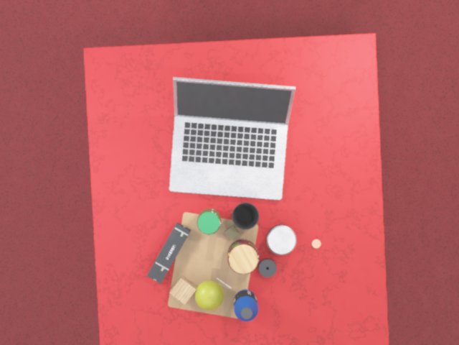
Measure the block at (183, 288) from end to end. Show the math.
Actual size ≈ 6.1 cm
Edge pixels: (176, 298), (189, 281)
Apparent size = √((189 − 176)² + (298 − 281)²) = 21 px
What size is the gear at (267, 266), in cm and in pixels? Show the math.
Actual size ≈ 5.1 cm
Edge pixels: (267, 259), (267, 277)
Apparent size = 277 − 259 = 18 px
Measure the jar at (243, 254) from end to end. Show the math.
Actual size ≈ 9.6 cm
Edge pixels: (243, 239), (243, 274)
Apparent size = 274 − 239 = 35 px
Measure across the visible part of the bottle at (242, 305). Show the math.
Actual size ≈ 6.4 cm
Edge pixels: (234, 305), (257, 305)
Apparent size = 257 − 234 = 23 px
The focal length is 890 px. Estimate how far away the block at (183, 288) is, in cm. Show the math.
Distance = focal length × actual size / apparent size = 890 × 6.1 / 21 = 258.5 cm
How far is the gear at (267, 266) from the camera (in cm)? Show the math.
Distance = focal length × actual size / apparent size = 890 × 5.1 / 18 = 252.2 cm
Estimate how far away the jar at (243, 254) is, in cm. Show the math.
Distance = focal length × actual size / apparent size = 890 × 9.6 / 35 = 244.1 cm
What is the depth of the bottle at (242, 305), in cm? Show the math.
Distance = focal length × actual size / apparent size = 890 × 6.4 / 23 = 247.7 cm
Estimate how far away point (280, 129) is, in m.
2.527
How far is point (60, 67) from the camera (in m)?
3.210
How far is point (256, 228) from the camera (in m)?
2.548
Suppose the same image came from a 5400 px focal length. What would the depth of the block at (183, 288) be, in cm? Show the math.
Distance = focal length × actual size / apparent size = 5400 × 6.1 / 21 = 1568.6 cm
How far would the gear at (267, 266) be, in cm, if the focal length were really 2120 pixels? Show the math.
Distance = focal length × actual size / apparent size = 2120 × 5.1 / 18 = 600.7 cm
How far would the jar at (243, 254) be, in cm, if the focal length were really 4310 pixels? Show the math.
Distance = focal length × actual size / apparent size = 4310 × 9.6 / 35 = 1182.2 cm
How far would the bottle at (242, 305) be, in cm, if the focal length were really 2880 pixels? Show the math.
Distance = focal length × actual size / apparent size = 2880 × 6.4 / 23 = 801.4 cm
